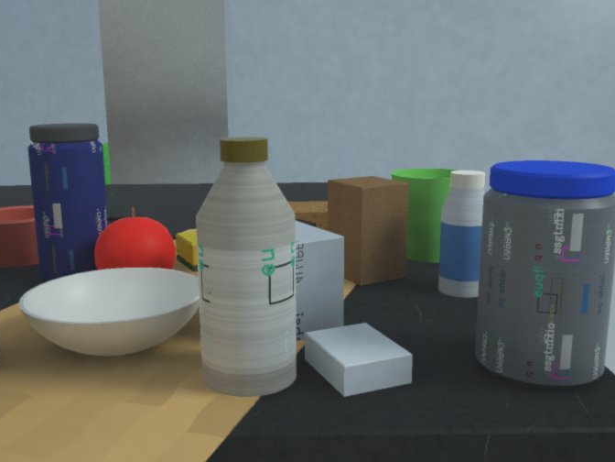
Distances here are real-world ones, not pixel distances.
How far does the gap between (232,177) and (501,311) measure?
0.191 metres

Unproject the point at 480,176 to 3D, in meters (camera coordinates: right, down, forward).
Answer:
(0.154, -0.049, 0.590)

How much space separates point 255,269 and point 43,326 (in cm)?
16.0

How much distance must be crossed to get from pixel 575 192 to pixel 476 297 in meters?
0.229

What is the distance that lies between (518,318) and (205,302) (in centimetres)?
19.6

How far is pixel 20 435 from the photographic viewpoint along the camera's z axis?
364 mm

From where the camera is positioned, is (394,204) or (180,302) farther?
(394,204)

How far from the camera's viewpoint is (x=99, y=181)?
63.4 cm

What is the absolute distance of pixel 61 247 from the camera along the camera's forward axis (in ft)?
2.042

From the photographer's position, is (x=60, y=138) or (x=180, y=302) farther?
(x=60, y=138)

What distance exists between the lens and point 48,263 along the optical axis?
63.0cm

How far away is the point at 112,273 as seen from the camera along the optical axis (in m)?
0.552

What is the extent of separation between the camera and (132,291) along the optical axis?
551mm

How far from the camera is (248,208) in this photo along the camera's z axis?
389mm

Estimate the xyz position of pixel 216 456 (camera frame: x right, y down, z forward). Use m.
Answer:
(-0.052, 0.128, 0.372)

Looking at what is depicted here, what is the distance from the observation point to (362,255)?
2.060ft

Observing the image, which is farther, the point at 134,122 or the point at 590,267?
the point at 134,122

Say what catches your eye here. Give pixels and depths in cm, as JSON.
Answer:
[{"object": "jar", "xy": [67, 196], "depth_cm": 61.3}, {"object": "bottle", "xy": [461, 235], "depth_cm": 59.3}, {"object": "box", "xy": [358, 358], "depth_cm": 41.8}]
